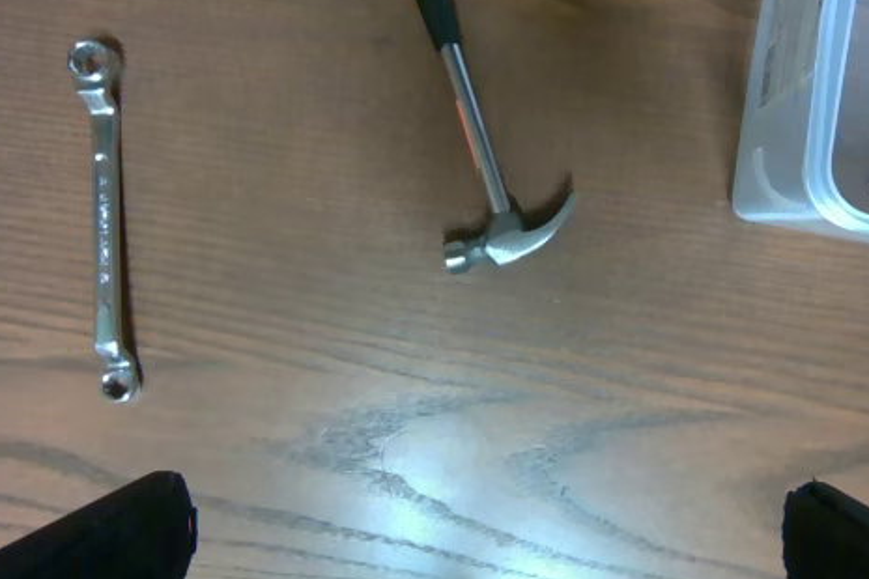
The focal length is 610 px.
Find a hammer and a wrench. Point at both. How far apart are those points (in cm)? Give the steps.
Hammer: pixel (509, 241), depth ≈ 27.5 cm
Wrench: pixel (94, 60), depth ≈ 28.1 cm
Gap across the image ≈ 21.2 cm
Depth gap = 28.1 − 27.5 = 0.6 cm
Straight-line distance = √(gap across the image² + depth gap²) = √(21.2² + 0.6²) = 21.2 cm
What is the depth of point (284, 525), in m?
0.29
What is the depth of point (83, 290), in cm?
28.6
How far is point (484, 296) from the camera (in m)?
0.29
